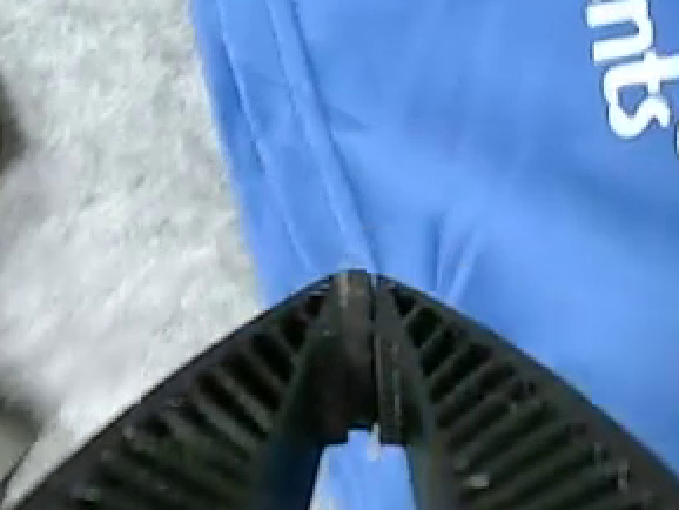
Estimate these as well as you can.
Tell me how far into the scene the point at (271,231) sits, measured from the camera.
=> The point at (271,231) has a depth from the camera of 0.242 metres.
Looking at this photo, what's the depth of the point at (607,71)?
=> By my estimate, the point at (607,71) is 0.228 metres from the camera.
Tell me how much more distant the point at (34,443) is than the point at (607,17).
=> In this image, the point at (34,443) is behind the point at (607,17) by roughly 0.037 metres.
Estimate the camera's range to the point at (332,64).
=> In camera coordinates, the point at (332,64) has a depth of 0.231 metres.
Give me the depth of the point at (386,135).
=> Seen from the camera, the point at (386,135) lies at a depth of 0.233 metres.
